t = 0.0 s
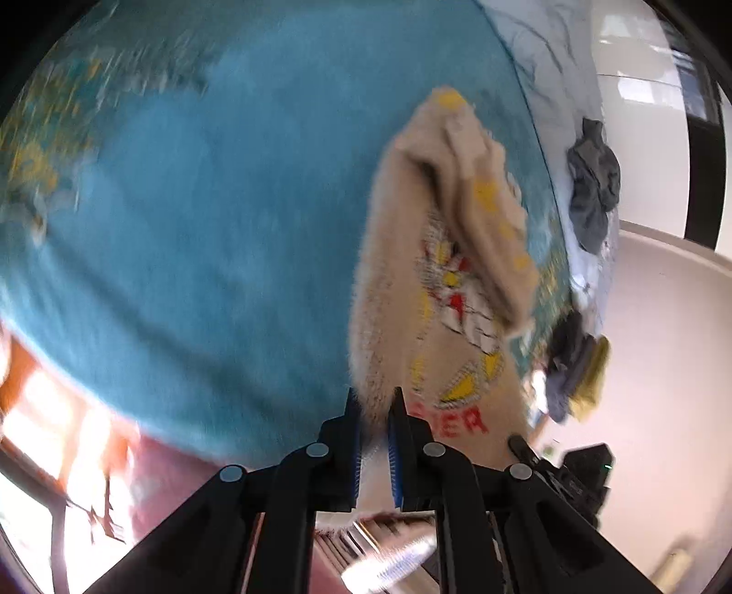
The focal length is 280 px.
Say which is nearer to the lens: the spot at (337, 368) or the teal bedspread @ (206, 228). the teal bedspread @ (206, 228)
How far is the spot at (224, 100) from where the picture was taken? 141 millimetres
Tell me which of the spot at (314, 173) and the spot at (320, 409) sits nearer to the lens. the spot at (314, 173)
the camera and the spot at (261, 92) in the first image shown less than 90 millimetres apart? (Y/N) N
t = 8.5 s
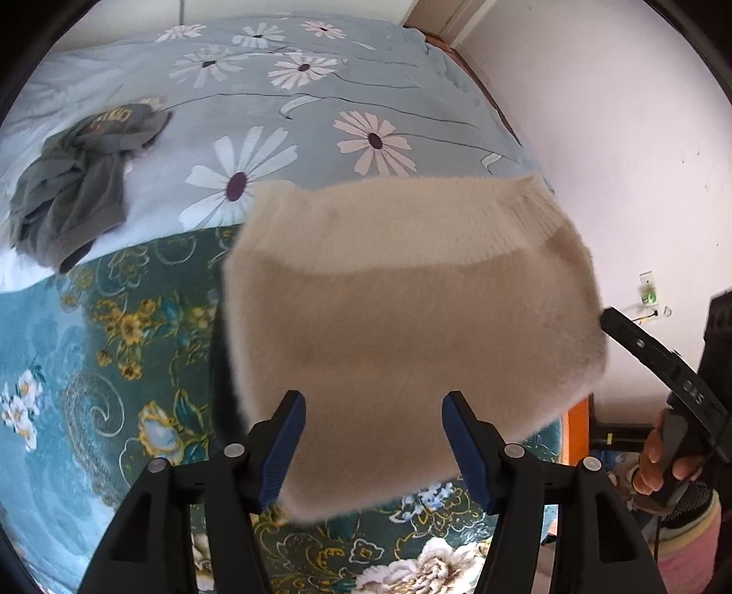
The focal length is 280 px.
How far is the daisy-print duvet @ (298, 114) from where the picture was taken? 363 millimetres
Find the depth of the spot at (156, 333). 274 millimetres
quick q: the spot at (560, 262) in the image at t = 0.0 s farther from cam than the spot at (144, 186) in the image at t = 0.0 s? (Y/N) Y
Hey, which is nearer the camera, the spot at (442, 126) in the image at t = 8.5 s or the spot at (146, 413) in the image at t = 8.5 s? the spot at (146, 413) in the image at t = 8.5 s
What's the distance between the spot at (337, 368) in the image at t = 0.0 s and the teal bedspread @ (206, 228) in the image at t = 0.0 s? 172 millimetres
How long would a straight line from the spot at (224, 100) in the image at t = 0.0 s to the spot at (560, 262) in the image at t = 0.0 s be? 711 millimetres
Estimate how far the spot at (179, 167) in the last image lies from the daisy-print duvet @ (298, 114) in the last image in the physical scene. 206 millimetres
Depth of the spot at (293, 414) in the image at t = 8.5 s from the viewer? 99 millimetres
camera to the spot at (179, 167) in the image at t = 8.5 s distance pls 286 millimetres
